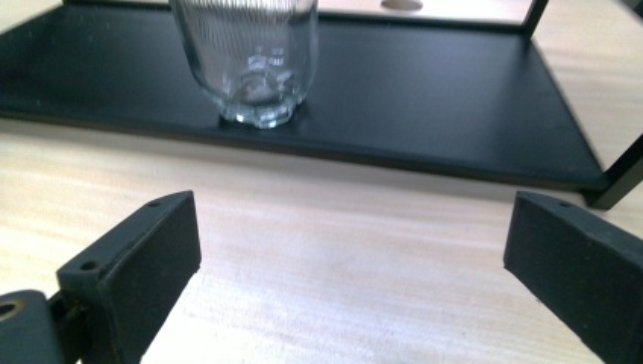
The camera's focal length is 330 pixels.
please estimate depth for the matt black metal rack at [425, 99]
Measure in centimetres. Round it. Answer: 23 centimetres
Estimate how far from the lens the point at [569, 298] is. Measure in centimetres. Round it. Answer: 7 centimetres
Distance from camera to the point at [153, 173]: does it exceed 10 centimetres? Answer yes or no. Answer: yes
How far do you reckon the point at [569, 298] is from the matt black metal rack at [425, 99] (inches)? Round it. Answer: 7 inches
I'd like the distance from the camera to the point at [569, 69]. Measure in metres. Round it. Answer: 0.29 metres
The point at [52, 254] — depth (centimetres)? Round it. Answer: 17 centimetres
